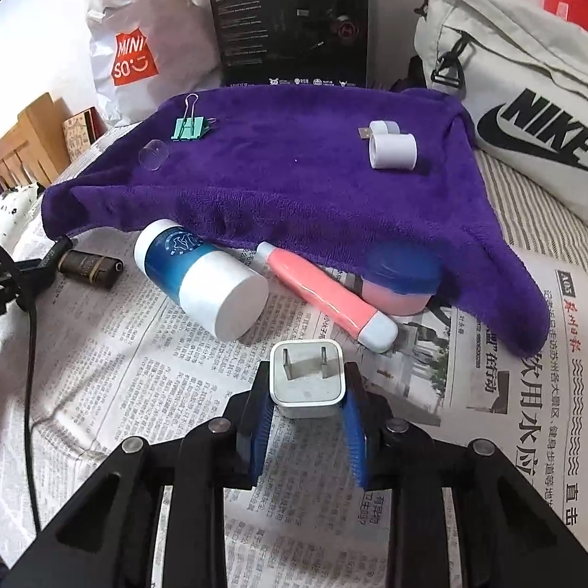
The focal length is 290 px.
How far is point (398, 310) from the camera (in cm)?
13.6
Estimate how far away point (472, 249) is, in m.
0.12
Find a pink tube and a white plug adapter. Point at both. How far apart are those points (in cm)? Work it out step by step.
Pink tube: at (366, 324), depth ≈ 12.8 cm
White plug adapter: at (308, 385), depth ≈ 9.9 cm
Gap across the image ≈ 3.2 cm
Depth gap = 12.8 - 9.9 = 2.9 cm
Total distance = √(gap across the image² + depth gap²) = √(3.2² + 2.9²) = 4.3 cm
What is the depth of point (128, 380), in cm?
12.7
